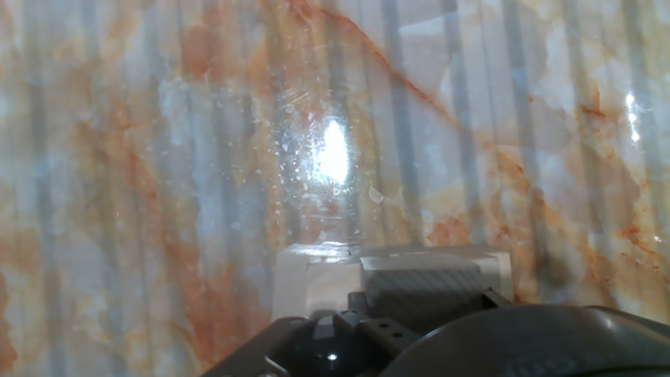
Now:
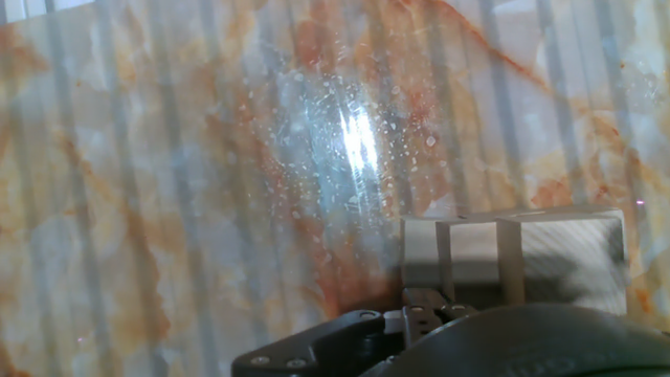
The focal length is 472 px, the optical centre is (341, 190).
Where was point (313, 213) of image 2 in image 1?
[189, 237]
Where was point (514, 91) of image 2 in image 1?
[416, 119]
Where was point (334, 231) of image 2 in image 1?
[211, 260]
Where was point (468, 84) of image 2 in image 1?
[368, 107]
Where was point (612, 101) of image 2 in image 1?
[518, 136]
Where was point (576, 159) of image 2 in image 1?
[476, 196]
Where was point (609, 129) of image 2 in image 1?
[514, 166]
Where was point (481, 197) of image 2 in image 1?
[374, 231]
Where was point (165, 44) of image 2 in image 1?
[39, 40]
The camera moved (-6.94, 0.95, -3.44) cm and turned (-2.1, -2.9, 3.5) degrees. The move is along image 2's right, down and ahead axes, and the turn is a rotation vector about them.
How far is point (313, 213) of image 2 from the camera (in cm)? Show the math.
Same point in image 1: (189, 237)
Lens distortion: small
Without the rotation = (189, 237) rotated by (2.1, 2.9, -3.5) degrees = (218, 227)
Parallax in x = 218 - 313 = -95 px
Pixels from centre = 218 - 341 = -123 px
Depth = (focal length × move right - pixels from centre × move ahead) / parallax = (472 × (-6.94) - (-123) × (-3.44)) / (-95) = (-3275.68 - 423.12) / (-95) = -3698.8 / (-95) = 38.9 cm
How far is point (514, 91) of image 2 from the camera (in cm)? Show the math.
Same point in image 1: (416, 119)
Lens distortion: small
Without the rotation = (416, 119) rotated by (2.1, 2.9, -3.5) degrees = (436, 95)
Parallax in x = 436 - 514 = -78 px
Pixels from centre = 436 - 341 = 95 px
Depth = (focal length × move right - pixels from centre × move ahead) / parallax = (472 × (-6.94) - 95 × (-3.44)) / (-78) = (-3275.68 - (-326.8)) / (-78) = -2948.88 / (-78) = 37.8 cm
